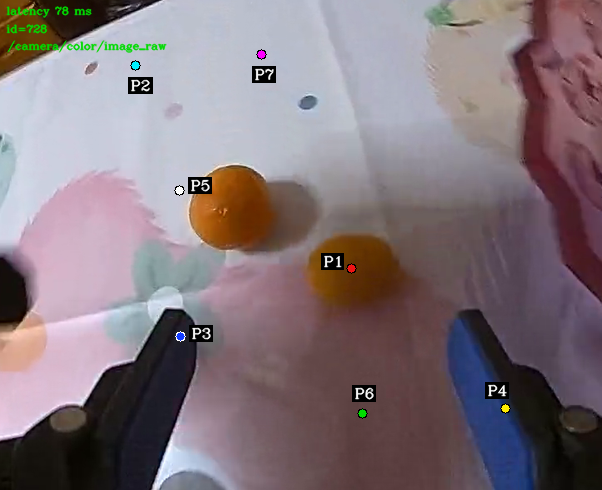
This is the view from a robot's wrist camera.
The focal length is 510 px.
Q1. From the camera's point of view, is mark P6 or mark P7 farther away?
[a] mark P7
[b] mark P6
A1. a

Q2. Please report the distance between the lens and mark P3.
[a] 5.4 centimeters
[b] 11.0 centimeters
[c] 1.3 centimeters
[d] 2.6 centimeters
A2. b

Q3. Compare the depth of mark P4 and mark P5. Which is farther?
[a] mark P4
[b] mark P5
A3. b

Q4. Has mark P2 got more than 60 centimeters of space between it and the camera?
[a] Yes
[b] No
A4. b

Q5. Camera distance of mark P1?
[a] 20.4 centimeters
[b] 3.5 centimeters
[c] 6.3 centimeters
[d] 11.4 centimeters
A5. a

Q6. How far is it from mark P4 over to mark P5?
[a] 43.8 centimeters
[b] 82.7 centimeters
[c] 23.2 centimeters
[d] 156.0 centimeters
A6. c

